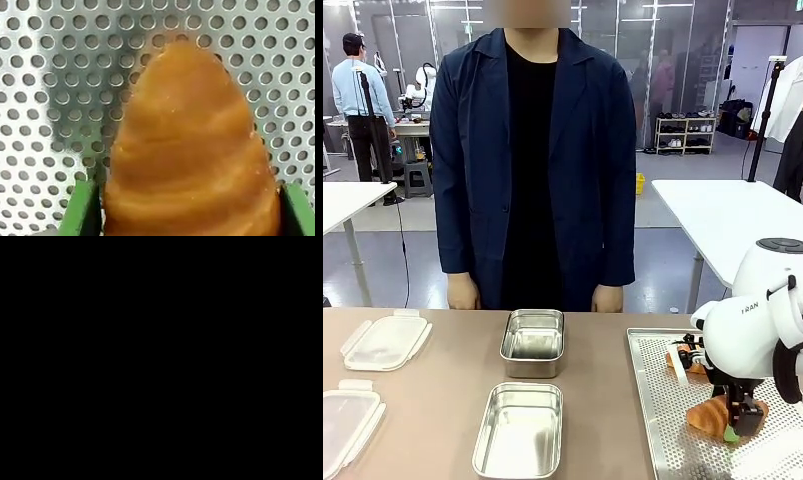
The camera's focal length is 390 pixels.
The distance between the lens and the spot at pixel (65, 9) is thirteen centimetres.
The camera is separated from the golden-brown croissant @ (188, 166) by twelve centimetres.
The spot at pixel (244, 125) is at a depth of twelve centimetres.
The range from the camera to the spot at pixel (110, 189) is thirteen centimetres.
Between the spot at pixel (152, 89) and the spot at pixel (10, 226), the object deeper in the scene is the spot at pixel (10, 226).
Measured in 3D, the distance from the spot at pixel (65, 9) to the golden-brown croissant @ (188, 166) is seven centimetres.
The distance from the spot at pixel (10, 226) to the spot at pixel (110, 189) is seven centimetres.
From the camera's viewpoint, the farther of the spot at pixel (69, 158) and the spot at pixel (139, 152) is the spot at pixel (69, 158).
